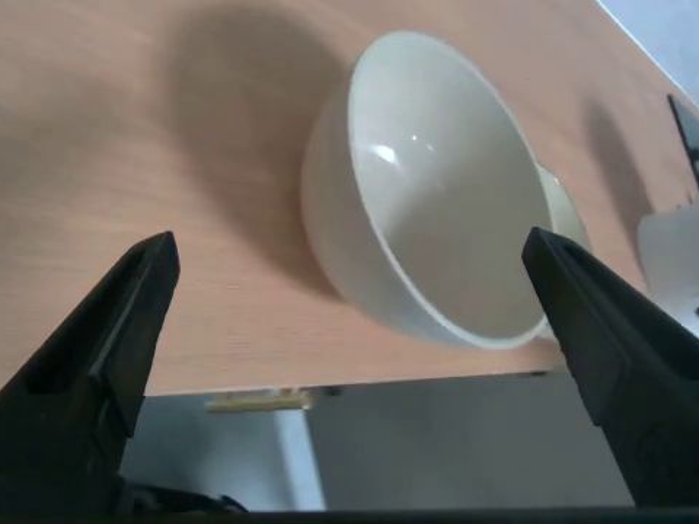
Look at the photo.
**Report the depth value at the spot at column 417, row 242.**
Around 27.2 centimetres.

**Need the closer of the spot at column 622, row 406 and the spot at column 213, row 313 to the camera.**
The spot at column 622, row 406 is the nearer one.

**From where the camera sits, does the spot at column 289, row 287 lie nearer than the spot at column 591, row 125? (yes/no)**
Yes

**Distance of the spot at column 6, row 465 from the lens?**
Close to 6.1 centimetres.

